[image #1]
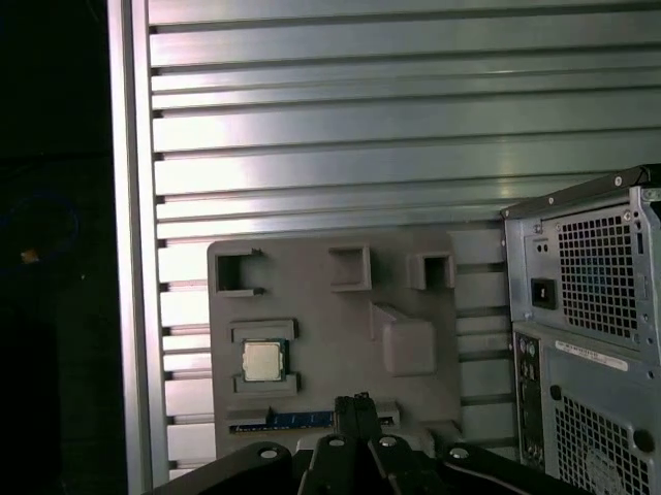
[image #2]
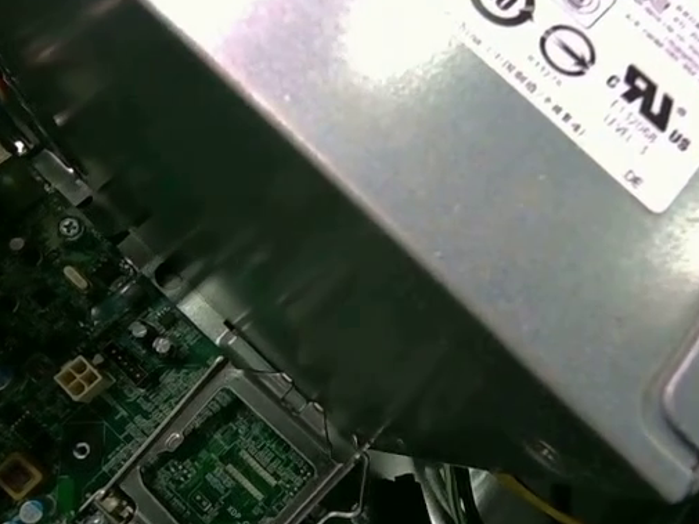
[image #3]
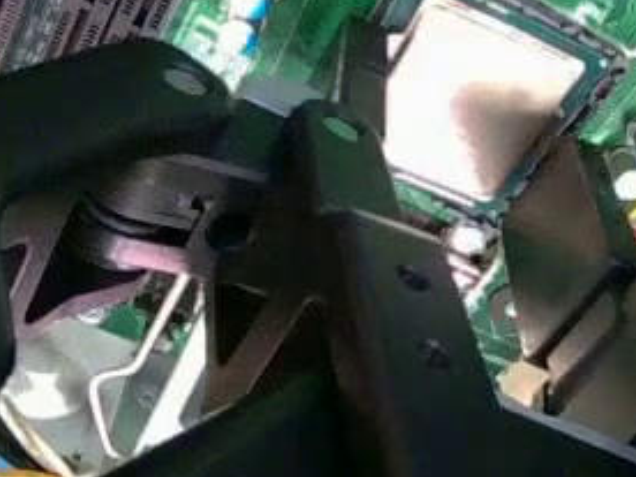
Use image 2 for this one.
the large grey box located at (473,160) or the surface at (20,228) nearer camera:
the large grey box located at (473,160)
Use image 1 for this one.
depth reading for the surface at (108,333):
121 centimetres
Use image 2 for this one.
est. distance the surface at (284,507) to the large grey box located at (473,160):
15 centimetres
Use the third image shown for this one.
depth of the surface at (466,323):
9 centimetres
